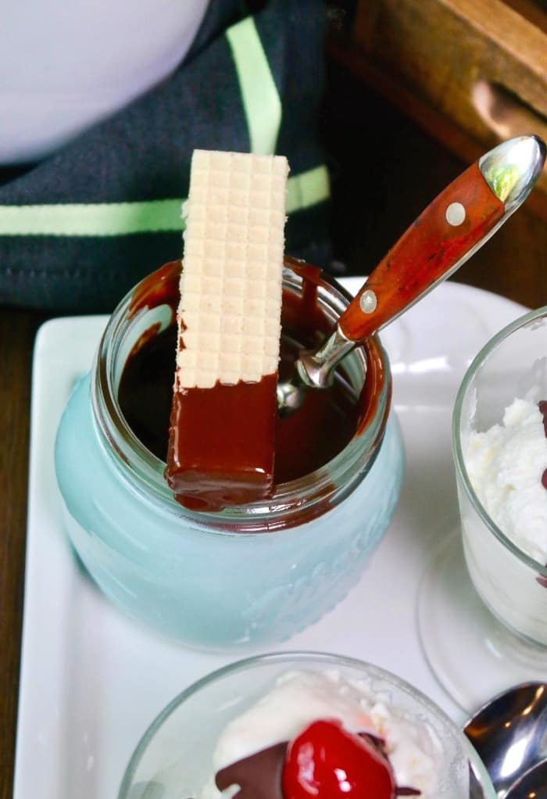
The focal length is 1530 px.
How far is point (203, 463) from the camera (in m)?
0.330
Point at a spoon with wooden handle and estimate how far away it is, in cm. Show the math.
Position in the image: (423, 256)
Edges: (277, 404), (541, 141)
Size in pixels = √((541 − 277)² + (404 − 141)²) = 373 px
Physical size ≈ 8.3 cm
Depth = focal length × physical size / size in pixels = 1530 × 8.3 / 373 = 34.0 cm
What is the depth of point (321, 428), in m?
0.376
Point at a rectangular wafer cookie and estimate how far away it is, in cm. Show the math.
Position in the image: (227, 332)
Edges: (218, 508), (241, 153)
Size in pixels = √((241 − 218)² + (508 − 153)²) = 356 px
Physical size ≈ 7.9 cm
Depth = focal length × physical size / size in pixels = 1530 × 7.9 / 356 = 34.0 cm
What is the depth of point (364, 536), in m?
0.377
